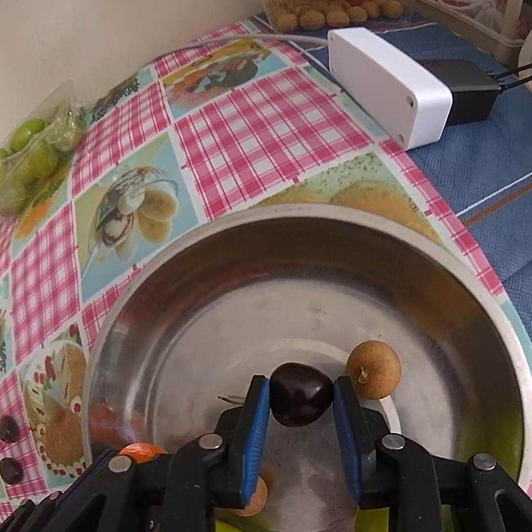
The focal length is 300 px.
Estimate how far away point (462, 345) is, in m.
0.129
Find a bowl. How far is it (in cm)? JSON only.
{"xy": [292, 216], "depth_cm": 14.0}
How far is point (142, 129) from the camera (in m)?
0.227
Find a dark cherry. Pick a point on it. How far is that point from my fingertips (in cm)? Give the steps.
Where the fingertips would meet: at (300, 387), depth ≈ 12.9 cm
Dark cherry: at (301, 399), depth ≈ 11.6 cm
Forward = object depth - fingertip depth = 11.6 - 12.9 = -1.3 cm
Right of the fingertips ≈ 0.0 cm
Down from the fingertips ≈ 0.1 cm
Total distance = √(forward² + right² + down²) = √((-1.3)² + 0.0² + 0.1²) = 1.3 cm
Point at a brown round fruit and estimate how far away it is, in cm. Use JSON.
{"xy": [374, 369], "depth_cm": 12.7}
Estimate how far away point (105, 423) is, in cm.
14.1
